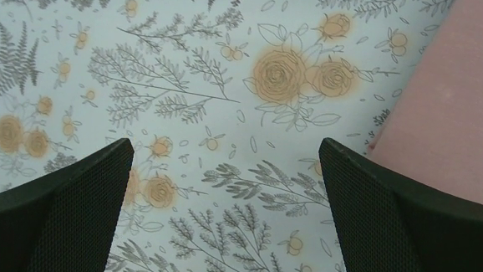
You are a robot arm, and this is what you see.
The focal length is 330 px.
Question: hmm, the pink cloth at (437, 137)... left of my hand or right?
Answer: Right.

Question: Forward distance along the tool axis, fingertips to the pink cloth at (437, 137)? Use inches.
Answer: 0.7 inches.

